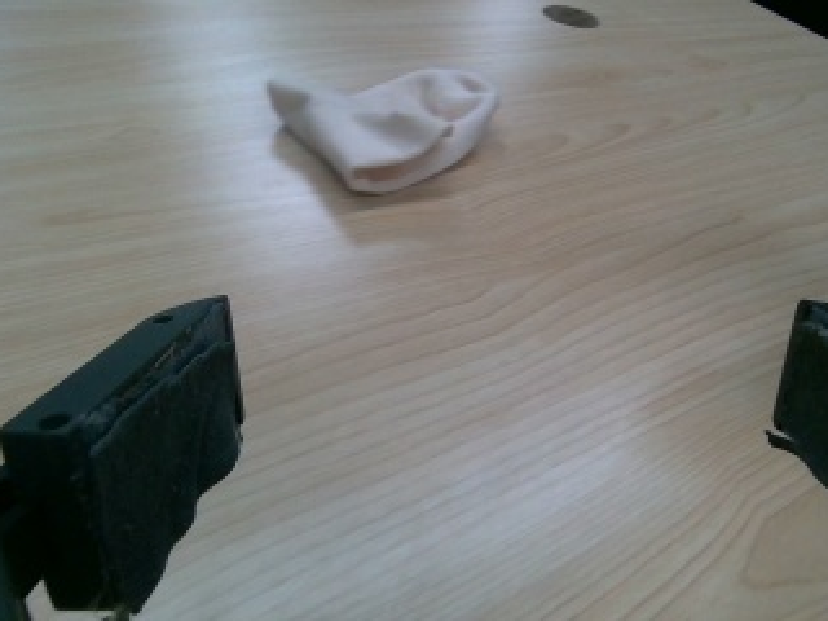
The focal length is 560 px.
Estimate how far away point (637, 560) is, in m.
0.161
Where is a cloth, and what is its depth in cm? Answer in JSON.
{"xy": [394, 133], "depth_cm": 25.3}
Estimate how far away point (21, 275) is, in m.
0.198
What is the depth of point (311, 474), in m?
0.164
